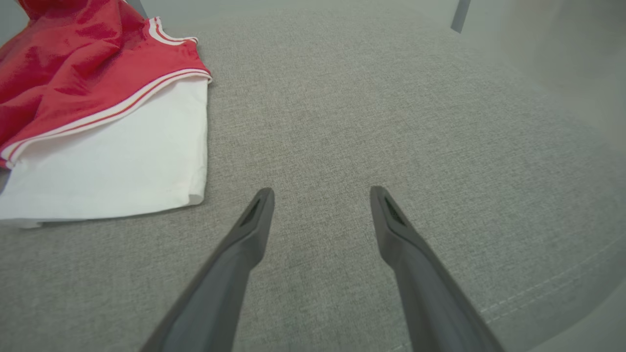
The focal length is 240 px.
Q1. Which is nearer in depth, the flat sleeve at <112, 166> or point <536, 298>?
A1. Point <536, 298>

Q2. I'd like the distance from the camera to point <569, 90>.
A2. 82.9 cm

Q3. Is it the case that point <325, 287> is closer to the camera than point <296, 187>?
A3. Yep

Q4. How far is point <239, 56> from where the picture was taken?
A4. 25.2 cm

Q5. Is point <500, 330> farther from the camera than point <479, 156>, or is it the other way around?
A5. Point <479, 156>

